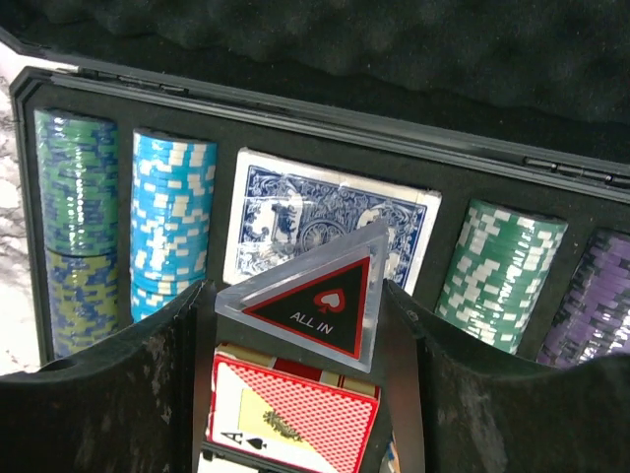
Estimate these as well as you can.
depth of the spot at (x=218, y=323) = 10.6cm
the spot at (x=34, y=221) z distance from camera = 21.1cm
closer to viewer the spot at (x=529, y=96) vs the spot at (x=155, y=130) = the spot at (x=529, y=96)
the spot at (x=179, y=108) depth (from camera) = 17.4cm
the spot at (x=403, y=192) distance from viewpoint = 16.1cm
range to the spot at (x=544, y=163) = 15.2cm
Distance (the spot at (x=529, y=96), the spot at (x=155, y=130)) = 16.1cm
